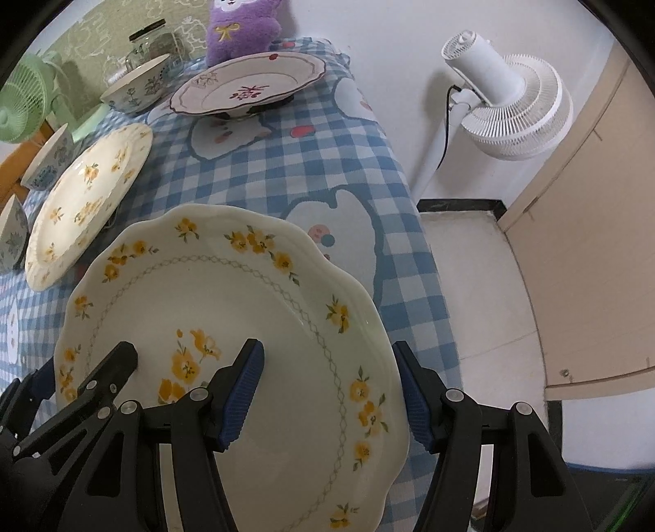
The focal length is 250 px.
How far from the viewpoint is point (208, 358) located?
12.1 cm

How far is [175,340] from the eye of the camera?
124mm

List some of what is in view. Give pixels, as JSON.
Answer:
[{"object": "beige door", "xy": [593, 245]}, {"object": "white floor fan", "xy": [508, 102]}]

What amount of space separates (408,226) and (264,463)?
0.538ft

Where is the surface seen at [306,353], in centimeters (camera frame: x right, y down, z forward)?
(-0.9, 3.5, 11.6)

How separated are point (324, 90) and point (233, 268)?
0.230 metres

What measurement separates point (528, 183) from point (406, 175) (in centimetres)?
58.0

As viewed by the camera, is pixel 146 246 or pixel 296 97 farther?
pixel 296 97

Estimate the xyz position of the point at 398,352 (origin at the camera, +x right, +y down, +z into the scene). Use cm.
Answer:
(3.0, 3.0, 9.9)

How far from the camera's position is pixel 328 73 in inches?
9.15

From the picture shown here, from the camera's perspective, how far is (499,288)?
907 mm

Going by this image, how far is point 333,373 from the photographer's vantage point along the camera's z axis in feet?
0.359

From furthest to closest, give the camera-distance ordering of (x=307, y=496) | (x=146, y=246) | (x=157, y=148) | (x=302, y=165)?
(x=157, y=148), (x=302, y=165), (x=146, y=246), (x=307, y=496)

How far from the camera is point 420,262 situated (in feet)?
0.484

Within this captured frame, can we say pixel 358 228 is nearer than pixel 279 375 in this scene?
No

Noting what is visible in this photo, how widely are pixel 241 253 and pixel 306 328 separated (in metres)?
0.051

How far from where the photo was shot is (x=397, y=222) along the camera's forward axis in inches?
6.21

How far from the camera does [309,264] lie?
0.113 meters
